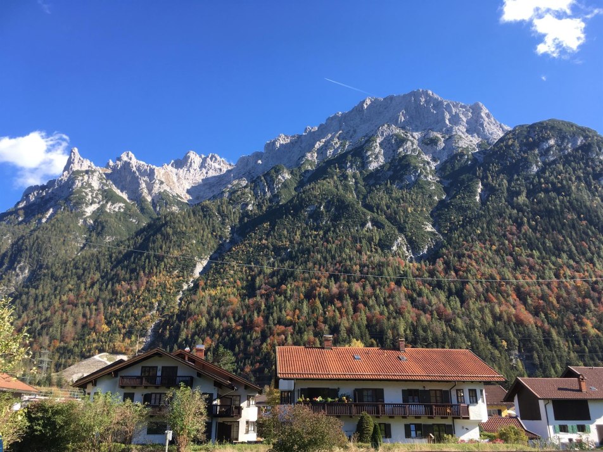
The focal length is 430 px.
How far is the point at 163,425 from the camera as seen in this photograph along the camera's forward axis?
1347 inches

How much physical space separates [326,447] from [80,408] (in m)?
15.2

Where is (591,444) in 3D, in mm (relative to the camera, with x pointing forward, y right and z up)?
(40062, 27153, -20402)

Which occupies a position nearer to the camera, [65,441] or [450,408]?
[65,441]

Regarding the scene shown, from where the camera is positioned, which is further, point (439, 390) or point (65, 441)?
point (439, 390)

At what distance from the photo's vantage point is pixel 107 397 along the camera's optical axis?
88.1ft

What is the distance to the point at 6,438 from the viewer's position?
1752 centimetres

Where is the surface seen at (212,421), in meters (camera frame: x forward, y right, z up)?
(35.81, -7.44, -16.33)

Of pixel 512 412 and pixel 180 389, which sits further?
pixel 512 412

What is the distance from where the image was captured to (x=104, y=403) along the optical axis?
2644 cm

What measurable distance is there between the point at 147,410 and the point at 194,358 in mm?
8703

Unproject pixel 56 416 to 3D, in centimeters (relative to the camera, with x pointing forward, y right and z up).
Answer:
(2616, -1498, -1162)

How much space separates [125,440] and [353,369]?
19.2 meters

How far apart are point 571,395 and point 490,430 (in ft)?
30.1

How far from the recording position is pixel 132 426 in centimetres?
2755

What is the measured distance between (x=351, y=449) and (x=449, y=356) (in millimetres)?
19704

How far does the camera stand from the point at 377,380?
121 ft

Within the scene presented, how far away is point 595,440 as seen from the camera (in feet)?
138

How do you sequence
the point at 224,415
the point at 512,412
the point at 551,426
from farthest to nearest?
the point at 512,412
the point at 551,426
the point at 224,415

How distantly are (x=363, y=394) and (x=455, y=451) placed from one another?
39.9ft

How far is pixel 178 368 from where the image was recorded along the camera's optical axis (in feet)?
122

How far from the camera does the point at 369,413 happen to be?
35.9 meters

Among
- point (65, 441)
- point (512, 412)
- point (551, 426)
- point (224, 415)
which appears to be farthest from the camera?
point (512, 412)
